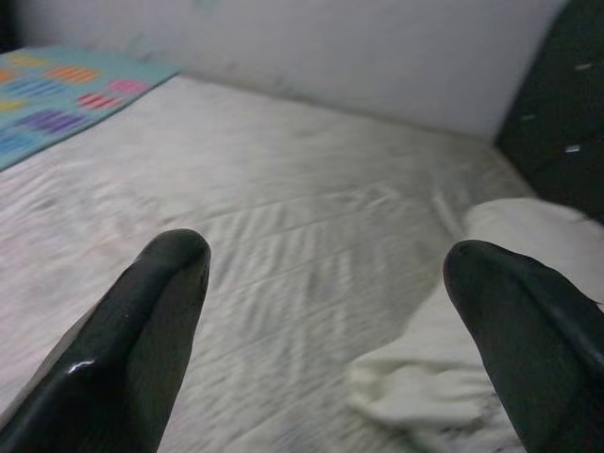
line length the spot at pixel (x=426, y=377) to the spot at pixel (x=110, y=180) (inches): 28
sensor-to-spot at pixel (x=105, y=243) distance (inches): 26
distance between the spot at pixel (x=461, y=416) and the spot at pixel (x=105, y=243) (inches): 23
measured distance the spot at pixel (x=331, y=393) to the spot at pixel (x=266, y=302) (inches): 7
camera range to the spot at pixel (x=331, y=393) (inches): 20
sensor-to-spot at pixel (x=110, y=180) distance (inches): 32
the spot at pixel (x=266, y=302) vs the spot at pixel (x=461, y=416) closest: spot at pixel (x=461, y=416)
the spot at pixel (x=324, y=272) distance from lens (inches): 27
